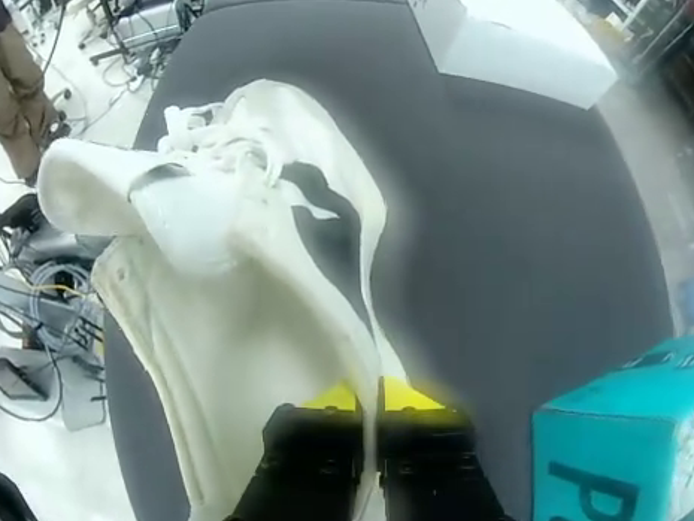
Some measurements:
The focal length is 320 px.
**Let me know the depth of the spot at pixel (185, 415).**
0.154 m

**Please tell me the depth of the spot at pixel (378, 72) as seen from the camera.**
0.335 m

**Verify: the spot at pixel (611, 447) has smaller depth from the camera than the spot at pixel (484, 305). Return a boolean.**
true

